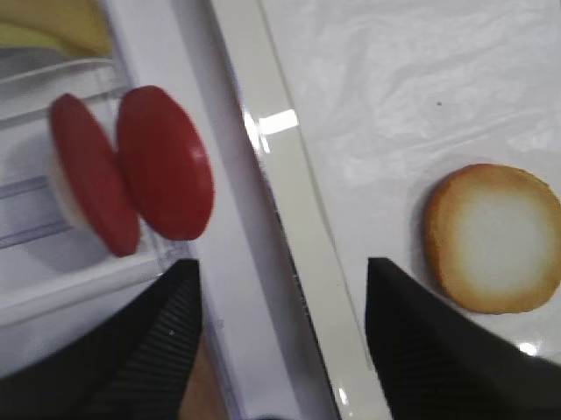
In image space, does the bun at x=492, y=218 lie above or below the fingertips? above
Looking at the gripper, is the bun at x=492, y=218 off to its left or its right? right
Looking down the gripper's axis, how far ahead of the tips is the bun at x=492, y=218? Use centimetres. 14.4
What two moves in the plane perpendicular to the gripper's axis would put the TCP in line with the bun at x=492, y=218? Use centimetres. 13.4 right and 4.6 down
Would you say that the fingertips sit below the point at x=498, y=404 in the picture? no
